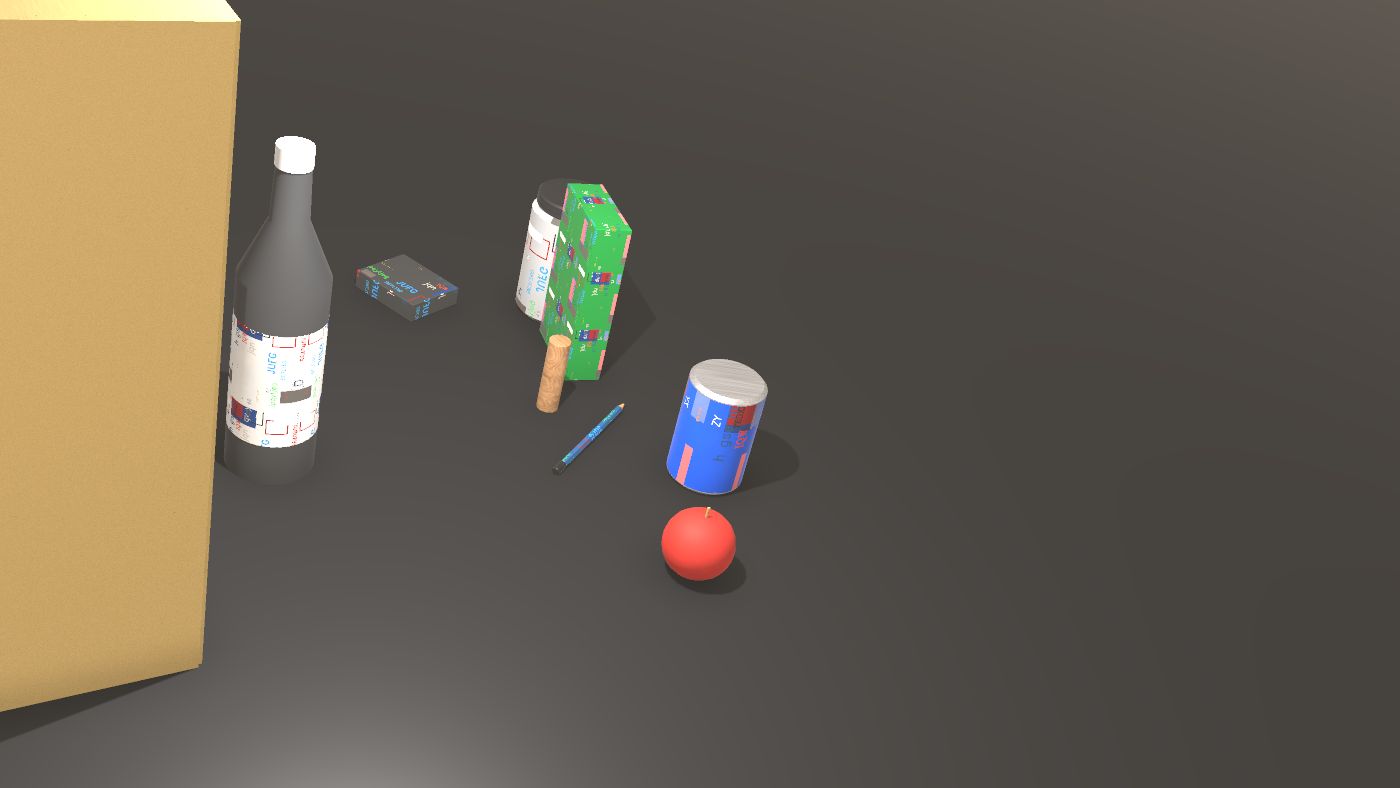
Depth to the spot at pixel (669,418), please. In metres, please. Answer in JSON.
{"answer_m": 1.50}

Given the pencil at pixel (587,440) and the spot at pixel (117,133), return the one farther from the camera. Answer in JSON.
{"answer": "pencil at pixel (587,440)"}

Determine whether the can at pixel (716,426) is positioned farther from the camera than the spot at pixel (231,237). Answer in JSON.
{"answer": false}

